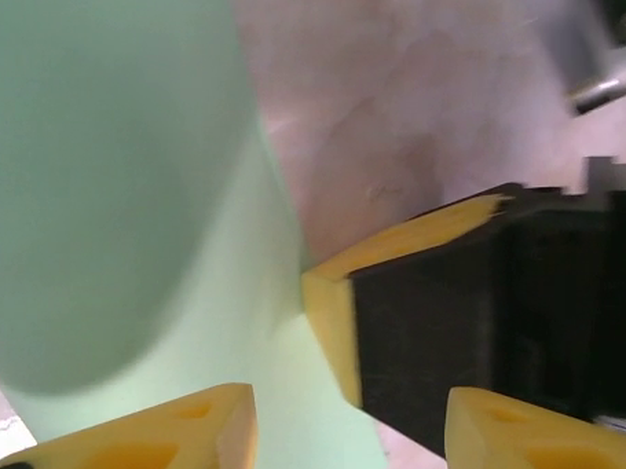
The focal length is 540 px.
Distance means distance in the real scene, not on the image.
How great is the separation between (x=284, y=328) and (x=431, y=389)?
0.06m

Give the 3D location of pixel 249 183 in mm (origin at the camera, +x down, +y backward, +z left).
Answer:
(-14, -149, 17)

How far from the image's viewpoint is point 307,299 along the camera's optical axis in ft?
0.53

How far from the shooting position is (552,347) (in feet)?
0.36

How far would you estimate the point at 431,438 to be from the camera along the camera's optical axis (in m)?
0.12

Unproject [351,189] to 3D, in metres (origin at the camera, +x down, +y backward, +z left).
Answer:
(-0.014, -0.166, -0.012)

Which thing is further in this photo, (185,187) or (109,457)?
(185,187)

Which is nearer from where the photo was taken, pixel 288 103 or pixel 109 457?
pixel 109 457

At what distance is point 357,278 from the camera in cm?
12.7

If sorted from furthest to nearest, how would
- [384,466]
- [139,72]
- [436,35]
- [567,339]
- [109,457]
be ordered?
1. [384,466]
2. [436,35]
3. [139,72]
4. [567,339]
5. [109,457]

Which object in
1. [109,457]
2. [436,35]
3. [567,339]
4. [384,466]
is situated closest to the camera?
[109,457]

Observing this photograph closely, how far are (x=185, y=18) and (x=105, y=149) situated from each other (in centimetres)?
3.7

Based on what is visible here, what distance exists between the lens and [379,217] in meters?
0.17

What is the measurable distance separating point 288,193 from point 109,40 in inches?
2.36

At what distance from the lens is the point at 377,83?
0.16 metres

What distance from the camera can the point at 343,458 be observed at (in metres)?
0.19

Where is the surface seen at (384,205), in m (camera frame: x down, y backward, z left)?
(-0.009, -0.173, -0.023)

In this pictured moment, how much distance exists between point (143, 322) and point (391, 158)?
0.285 ft

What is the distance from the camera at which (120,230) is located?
0.14 metres

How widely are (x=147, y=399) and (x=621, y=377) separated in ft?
0.38

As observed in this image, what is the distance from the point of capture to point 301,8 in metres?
0.14
